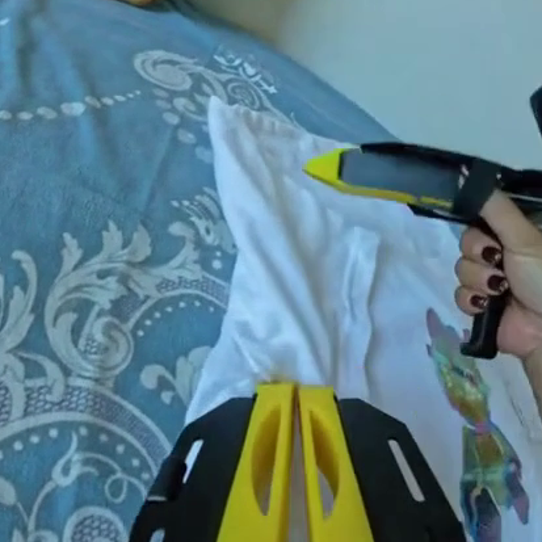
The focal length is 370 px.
- is the spot at (282, 274) behind the spot at (222, 541) depth-wise
a: No b: Yes
- b
- is the spot at (461, 445) behind the spot at (225, 129) depth-wise
a: Yes b: No
- b
- is the spot at (452, 114) behind the spot at (242, 324) depth-wise
a: Yes b: No
- a
- In this picture, how far from the camera is the spot at (187, 312)?
a: 3.8 cm b: 8.2 cm c: 17.7 cm
- c
- Measure the spot at (452, 114) to the spot at (222, 541), straight line.
a: 72.3 cm b: 103.7 cm c: 148.7 cm
- a
